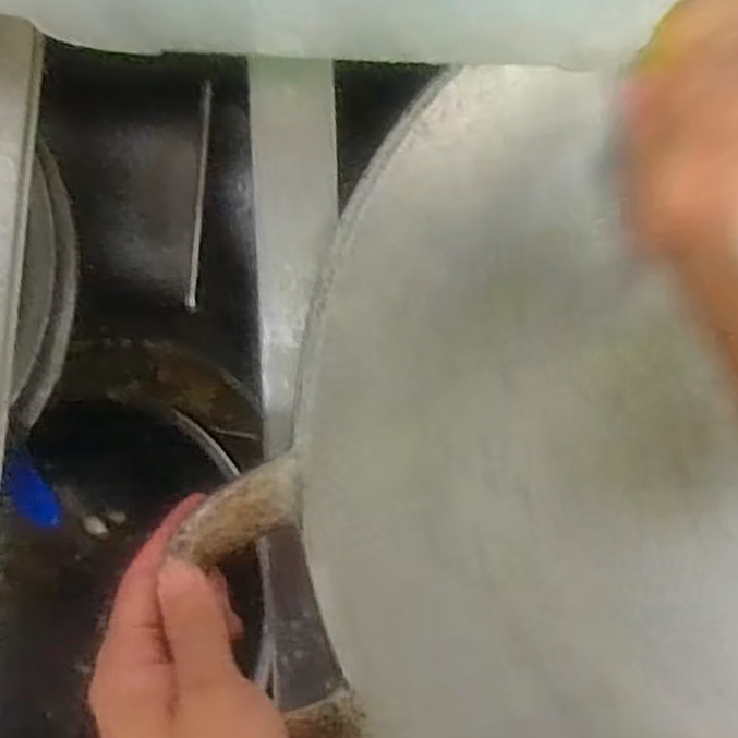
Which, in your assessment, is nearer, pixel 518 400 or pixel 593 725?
pixel 593 725

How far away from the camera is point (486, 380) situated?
1.609 feet

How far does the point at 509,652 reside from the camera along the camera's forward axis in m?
0.439

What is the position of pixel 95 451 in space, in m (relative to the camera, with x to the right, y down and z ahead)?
(-0.175, 0.057, 0.563)

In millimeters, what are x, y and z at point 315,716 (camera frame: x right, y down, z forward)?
(-21, 146, 337)

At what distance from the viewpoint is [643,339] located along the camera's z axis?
0.534m

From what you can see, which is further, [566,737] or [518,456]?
[518,456]

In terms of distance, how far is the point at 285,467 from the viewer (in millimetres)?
373

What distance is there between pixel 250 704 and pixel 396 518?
0.490 ft

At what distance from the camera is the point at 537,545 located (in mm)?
485

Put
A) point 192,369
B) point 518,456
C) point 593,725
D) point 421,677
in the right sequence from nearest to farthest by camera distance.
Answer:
point 421,677 < point 593,725 < point 518,456 < point 192,369

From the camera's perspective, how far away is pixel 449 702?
1.290 feet

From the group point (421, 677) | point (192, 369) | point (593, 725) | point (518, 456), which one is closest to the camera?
point (421, 677)

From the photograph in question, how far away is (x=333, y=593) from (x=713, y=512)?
0.286 m

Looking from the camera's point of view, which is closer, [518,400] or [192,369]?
[518,400]

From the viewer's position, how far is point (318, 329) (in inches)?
15.62

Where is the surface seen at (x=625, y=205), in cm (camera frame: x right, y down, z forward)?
(16.7, -10.5, 51.7)

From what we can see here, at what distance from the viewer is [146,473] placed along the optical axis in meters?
0.573

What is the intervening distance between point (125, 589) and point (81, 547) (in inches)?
8.95

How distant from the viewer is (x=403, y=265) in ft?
1.462

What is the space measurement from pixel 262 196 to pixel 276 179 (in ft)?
0.037

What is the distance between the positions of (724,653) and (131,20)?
46.8 centimetres

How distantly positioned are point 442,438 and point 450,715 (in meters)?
0.150
